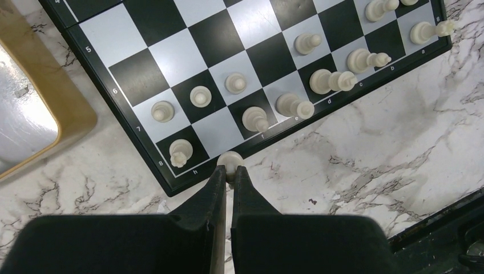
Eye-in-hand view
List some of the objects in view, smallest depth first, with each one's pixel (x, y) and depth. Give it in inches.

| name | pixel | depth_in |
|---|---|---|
| tan plastic tray | [64, 104] | 6.2 |
| black and white chessboard | [190, 83] | 7.3 |

